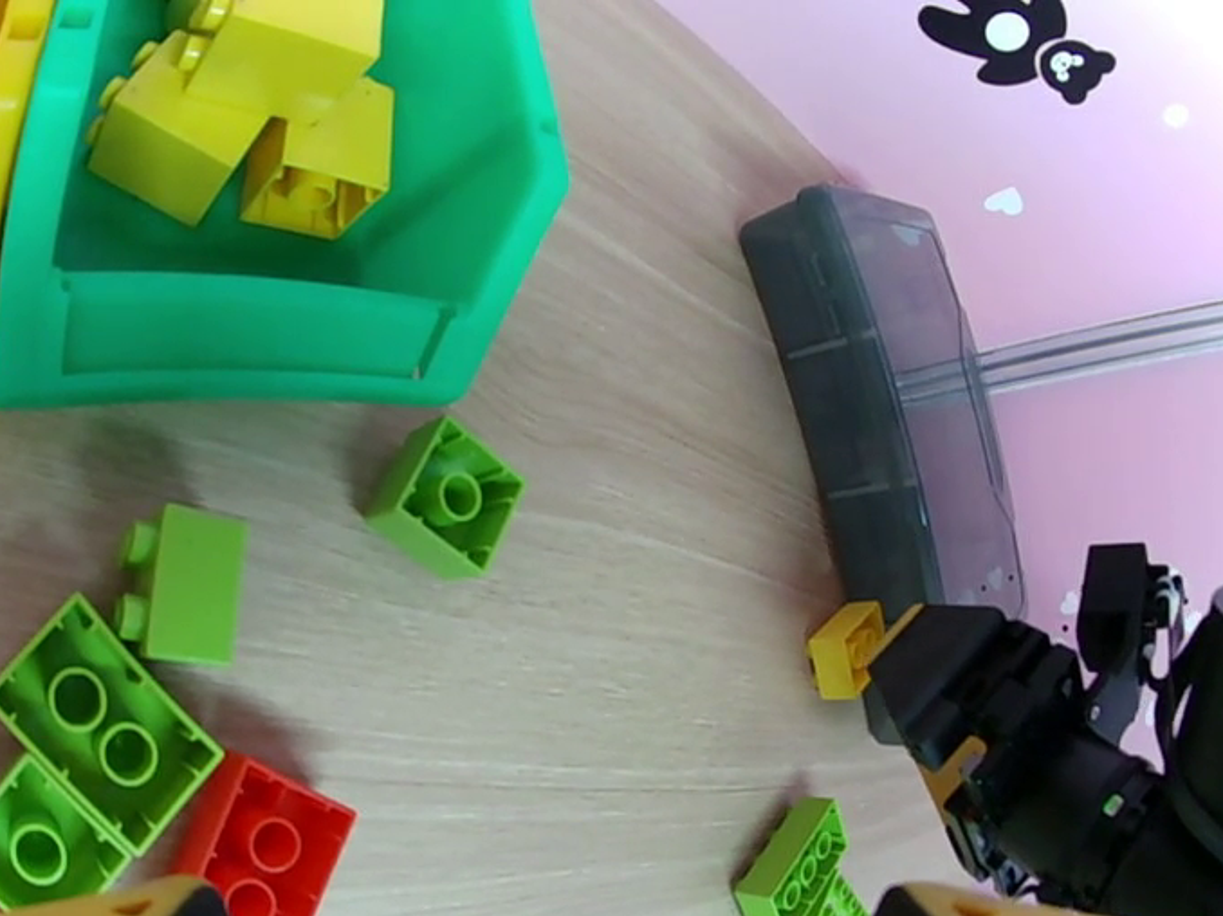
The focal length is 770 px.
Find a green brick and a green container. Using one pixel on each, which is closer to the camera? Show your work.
Green brick: pixel (446, 500), depth ≈ 20.8 cm
Green container: pixel (125, 302), depth ≈ 12.2 cm
Comparison: 12.2 < 20.8
Closer: green container
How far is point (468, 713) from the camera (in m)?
0.221
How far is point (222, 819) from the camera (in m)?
0.147
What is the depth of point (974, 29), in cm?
30.7
